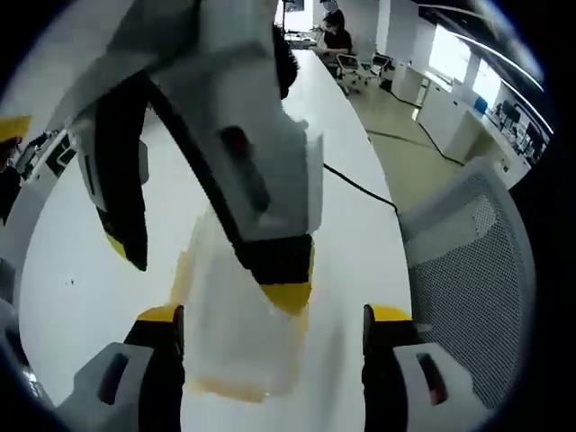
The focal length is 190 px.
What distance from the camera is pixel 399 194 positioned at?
4.280 ft

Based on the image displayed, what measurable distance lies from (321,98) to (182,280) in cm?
57.9

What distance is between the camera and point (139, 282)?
20.9 cm

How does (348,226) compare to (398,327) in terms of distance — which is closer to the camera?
(398,327)

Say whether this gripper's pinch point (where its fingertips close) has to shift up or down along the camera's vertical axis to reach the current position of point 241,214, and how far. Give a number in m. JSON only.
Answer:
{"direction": "up", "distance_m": 0.051}

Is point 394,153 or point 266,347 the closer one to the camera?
point 266,347

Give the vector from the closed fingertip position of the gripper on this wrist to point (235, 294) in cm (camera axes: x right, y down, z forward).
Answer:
(-5.3, 4.1, 8.6)

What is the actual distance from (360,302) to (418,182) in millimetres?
1711

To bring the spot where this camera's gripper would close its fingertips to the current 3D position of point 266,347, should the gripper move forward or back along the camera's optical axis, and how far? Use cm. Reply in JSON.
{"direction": "forward", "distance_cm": 5.3}

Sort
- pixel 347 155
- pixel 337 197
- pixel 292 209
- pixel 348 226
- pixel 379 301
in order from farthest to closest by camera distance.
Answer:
pixel 347 155 > pixel 337 197 > pixel 348 226 > pixel 379 301 > pixel 292 209

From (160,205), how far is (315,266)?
267 millimetres

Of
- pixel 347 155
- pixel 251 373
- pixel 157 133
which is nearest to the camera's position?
pixel 251 373

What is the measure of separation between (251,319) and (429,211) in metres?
0.287

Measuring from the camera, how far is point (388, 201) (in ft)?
0.925

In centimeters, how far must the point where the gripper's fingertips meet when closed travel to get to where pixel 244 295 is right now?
10.4

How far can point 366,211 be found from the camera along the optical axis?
0.273 metres

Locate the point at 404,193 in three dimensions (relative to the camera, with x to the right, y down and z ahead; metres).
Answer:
(0.996, -0.196, 1.312)

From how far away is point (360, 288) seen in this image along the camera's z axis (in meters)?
0.212

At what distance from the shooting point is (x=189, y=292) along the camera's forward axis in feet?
0.684

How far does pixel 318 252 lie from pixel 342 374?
16.2 cm

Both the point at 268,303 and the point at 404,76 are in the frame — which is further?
the point at 404,76

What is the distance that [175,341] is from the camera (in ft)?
0.205

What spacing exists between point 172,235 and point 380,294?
0.987 feet

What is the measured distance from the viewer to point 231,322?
19.2cm

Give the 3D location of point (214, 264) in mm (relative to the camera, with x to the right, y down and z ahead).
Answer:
(-86, 59, 230)

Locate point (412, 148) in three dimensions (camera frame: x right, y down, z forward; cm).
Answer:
(146.6, -78.5, 166.4)

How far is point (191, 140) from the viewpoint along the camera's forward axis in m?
0.041
